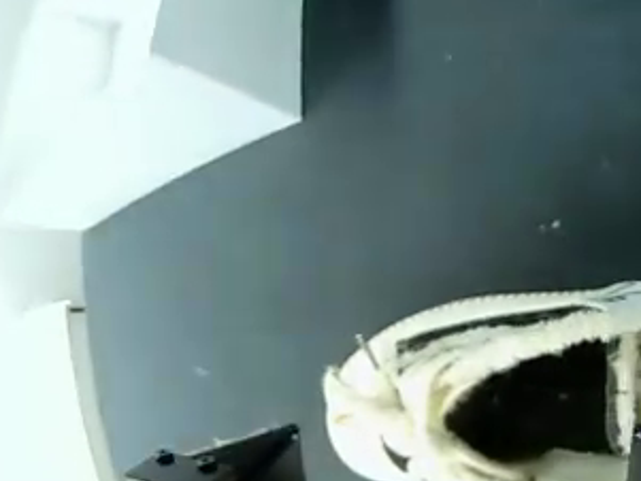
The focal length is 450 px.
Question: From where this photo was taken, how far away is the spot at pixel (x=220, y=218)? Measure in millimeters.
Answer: about 374mm

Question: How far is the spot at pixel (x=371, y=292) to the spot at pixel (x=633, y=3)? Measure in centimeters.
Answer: about 25.2cm

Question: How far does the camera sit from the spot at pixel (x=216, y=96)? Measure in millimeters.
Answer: about 274mm

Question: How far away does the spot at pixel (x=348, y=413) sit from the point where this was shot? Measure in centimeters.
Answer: about 21.1cm

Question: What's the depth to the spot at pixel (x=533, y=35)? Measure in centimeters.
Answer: about 23.6cm

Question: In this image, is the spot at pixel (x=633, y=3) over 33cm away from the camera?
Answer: no

